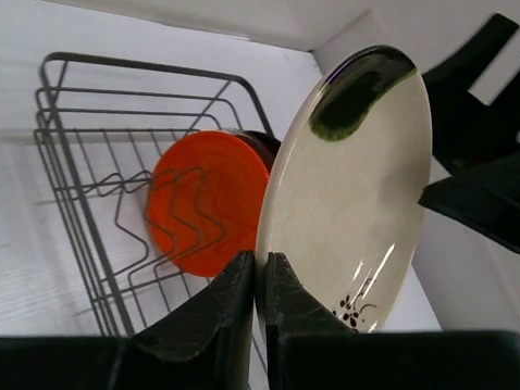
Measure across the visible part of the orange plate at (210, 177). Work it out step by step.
Real span ≈ 15.0 cm
Opposite edges: (191, 272), (220, 131)
Apparent span = sqrt((220 - 191)^2 + (272 - 131)^2) = 144 px
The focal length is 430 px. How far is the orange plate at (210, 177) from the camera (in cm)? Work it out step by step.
Distance = focal length * real span / apparent span = 430 * 15.0 / 144 = 44.8 cm
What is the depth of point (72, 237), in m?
0.407
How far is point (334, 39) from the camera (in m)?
0.937
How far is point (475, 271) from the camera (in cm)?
84.7
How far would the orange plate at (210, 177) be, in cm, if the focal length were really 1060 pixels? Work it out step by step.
Distance = focal length * real span / apparent span = 1060 * 15.0 / 144 = 110.4 cm
